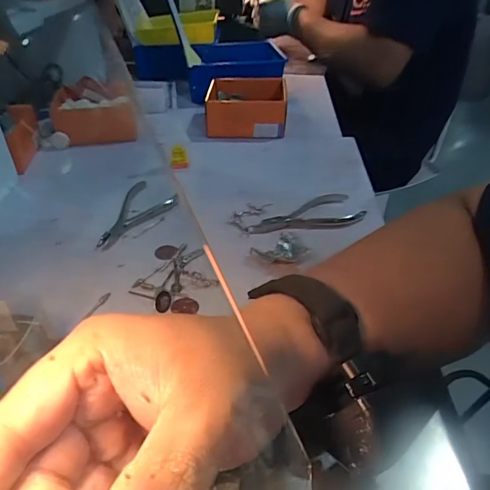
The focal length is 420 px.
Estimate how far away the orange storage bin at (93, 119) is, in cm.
63.7
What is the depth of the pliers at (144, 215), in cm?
45.6
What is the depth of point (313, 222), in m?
0.444
